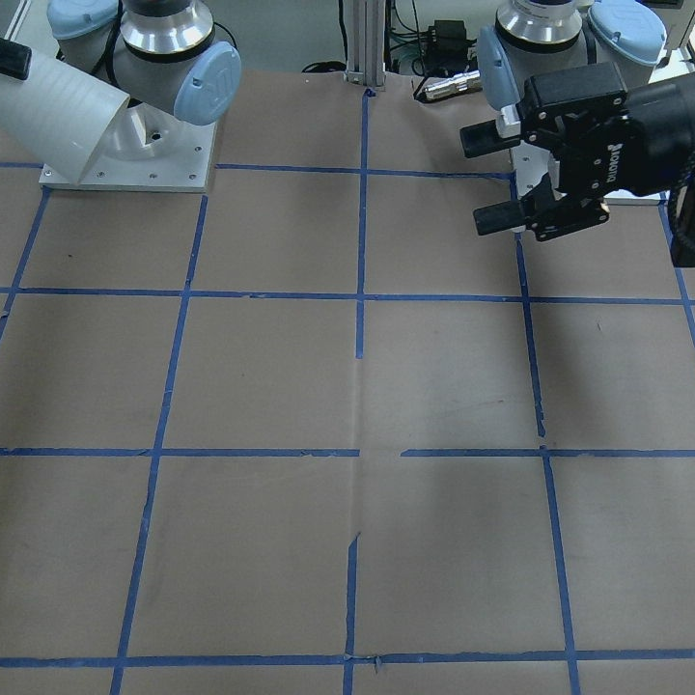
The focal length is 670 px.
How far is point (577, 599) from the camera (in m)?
0.774
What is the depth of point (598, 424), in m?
0.890
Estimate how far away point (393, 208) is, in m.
1.058
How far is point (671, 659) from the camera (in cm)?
74.5
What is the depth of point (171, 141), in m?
1.077
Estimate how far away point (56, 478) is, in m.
0.824
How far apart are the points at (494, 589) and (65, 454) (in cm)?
54.8
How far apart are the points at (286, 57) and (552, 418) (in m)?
1.848
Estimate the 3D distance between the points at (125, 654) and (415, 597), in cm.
32.0
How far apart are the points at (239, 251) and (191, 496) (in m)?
0.372
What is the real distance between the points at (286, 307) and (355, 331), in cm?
10.6
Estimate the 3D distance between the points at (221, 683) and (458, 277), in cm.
60.5
